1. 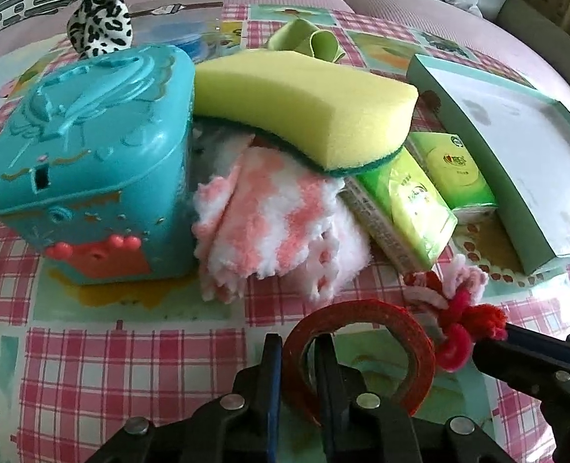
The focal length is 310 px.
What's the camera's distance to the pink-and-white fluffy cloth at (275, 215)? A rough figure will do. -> Roughly 11 cm
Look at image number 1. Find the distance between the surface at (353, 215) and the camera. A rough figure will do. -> Roughly 14 cm
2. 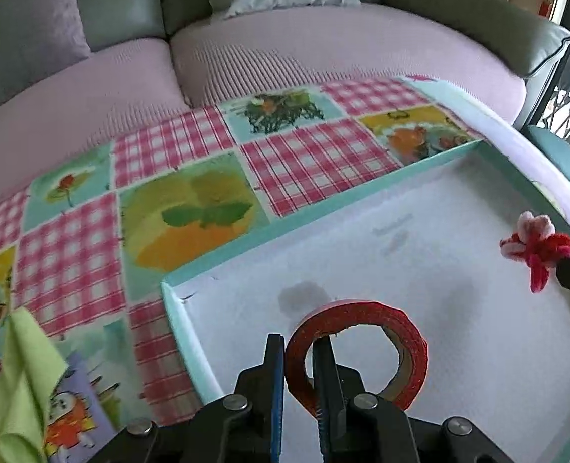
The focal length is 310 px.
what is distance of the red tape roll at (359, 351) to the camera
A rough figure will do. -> Roughly 16 cm
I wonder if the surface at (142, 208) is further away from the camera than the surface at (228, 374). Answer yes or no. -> Yes
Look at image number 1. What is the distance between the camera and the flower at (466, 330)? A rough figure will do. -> Roughly 12 cm
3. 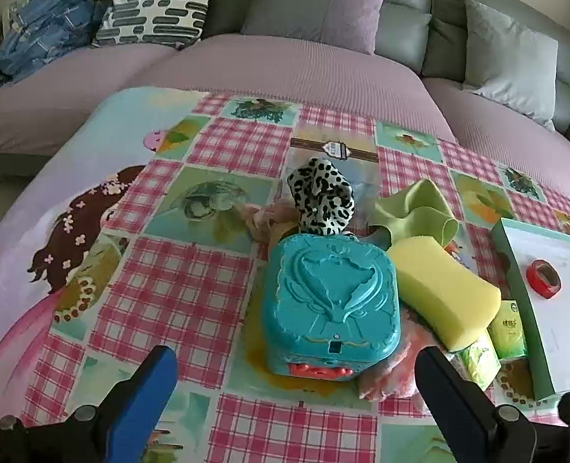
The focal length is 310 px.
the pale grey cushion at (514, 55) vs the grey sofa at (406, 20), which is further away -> The grey sofa
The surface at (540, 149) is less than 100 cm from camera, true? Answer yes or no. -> Yes
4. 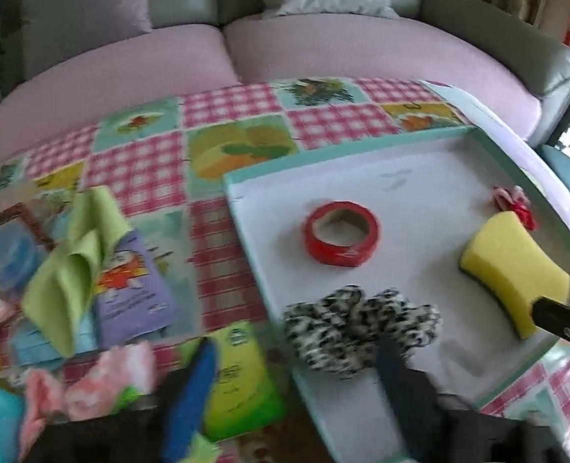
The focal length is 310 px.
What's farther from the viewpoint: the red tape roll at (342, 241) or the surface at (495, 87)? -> The surface at (495, 87)
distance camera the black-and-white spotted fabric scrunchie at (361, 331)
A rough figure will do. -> Roughly 17 cm
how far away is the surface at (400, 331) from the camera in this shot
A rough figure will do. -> Roughly 15 cm
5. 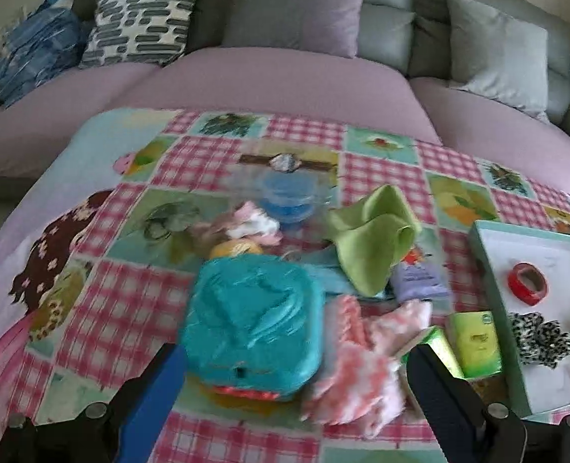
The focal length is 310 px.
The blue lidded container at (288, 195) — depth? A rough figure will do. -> Roughly 30 cm
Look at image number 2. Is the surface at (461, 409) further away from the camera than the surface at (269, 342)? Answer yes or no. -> Yes
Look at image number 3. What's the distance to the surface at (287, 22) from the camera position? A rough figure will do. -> Roughly 78 cm
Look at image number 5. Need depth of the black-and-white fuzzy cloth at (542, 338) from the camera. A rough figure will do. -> Roughly 21 cm
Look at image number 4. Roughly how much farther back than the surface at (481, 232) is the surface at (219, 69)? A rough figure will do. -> Roughly 29 cm
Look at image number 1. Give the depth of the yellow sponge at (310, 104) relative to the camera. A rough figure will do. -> Roughly 10 cm
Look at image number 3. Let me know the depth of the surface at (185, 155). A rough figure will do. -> Roughly 38 cm
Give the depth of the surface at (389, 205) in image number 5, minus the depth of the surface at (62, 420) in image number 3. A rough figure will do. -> 15 cm
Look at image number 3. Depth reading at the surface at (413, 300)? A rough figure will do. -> Roughly 20 cm
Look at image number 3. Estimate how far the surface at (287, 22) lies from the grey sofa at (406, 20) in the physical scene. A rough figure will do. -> Roughly 42 cm
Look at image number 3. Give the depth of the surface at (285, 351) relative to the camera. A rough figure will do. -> Roughly 16 cm
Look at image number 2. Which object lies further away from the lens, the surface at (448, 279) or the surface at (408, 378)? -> The surface at (448, 279)
